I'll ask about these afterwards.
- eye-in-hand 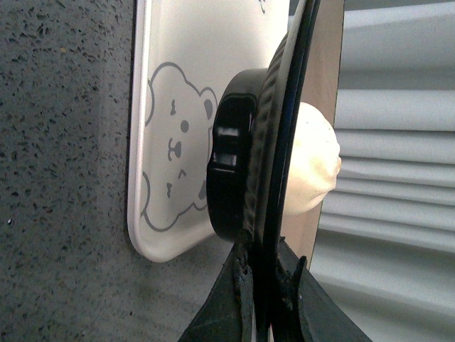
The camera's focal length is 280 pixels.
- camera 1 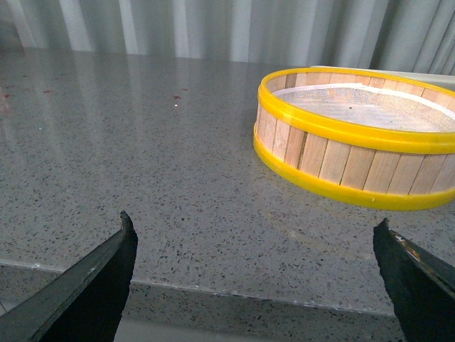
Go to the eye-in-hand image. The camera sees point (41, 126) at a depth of 5 inches.
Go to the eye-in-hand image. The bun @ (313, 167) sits 5 inches from the camera.
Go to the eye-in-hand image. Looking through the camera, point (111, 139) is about 6 inches away.
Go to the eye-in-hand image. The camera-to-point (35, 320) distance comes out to 5 inches.
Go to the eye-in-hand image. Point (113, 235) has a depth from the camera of 6 inches.
